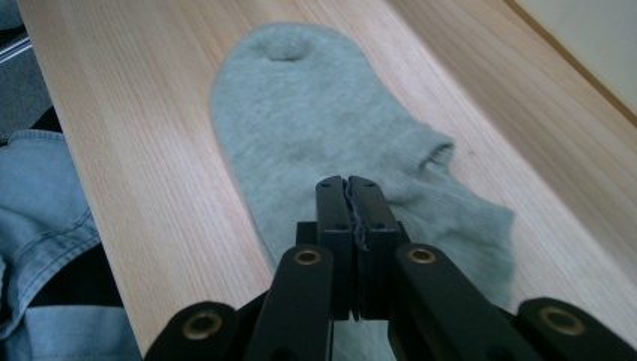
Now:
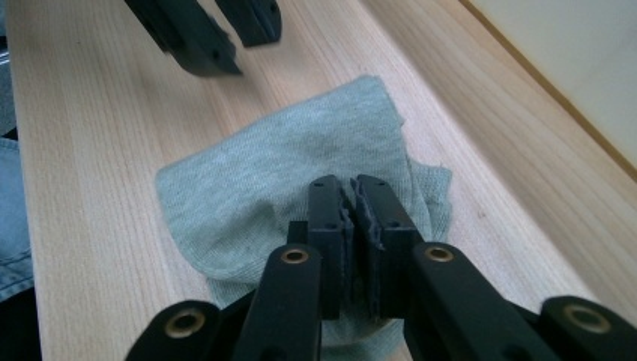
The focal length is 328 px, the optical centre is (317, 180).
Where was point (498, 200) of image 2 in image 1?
[486, 138]
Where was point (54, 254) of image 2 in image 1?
[114, 224]
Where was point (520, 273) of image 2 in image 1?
[506, 199]
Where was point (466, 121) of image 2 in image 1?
[455, 67]
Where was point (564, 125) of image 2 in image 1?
[549, 60]
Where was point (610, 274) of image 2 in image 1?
[586, 192]
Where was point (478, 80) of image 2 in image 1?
[466, 26]
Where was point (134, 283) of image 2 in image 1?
[181, 240]
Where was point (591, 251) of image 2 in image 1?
[570, 175]
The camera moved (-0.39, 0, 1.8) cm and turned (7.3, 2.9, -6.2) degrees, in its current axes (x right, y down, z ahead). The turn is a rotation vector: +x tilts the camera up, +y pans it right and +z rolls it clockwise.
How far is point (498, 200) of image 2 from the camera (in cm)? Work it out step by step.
In image 1: (486, 138)
Lens distortion: small
Without the rotation = (486, 138) rotated by (-7.3, -2.9, 6.2) degrees = (466, 197)
Parallax in x = 466 - 498 = -32 px
Pixels from centre = 466 - 317 = 149 px
Depth = (focal length * move right - pixels from centre * move ahead) / parallax = (328 * (-0.39) - 149 * 1.8) / (-32) = (-127.92 - 268.2) / (-32) = -396.12 / (-32) = 12.4 cm
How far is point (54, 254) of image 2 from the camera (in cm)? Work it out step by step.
In image 1: (114, 224)
Lens distortion: small
Without the rotation = (114, 224) rotated by (-7.3, -2.9, 6.2) degrees = (79, 245)
Parallax in x = 79 - 54 = 25 px
Pixels from centre = 79 - 317 = -238 px
Depth = (focal length * move right - pixels from centre * move ahead) / parallax = (328 * (-0.39) - (-238) * 1.8) / 25 = (-127.92 - (-428.4)) / 25 = 300.48 / 25 = 12.0 cm
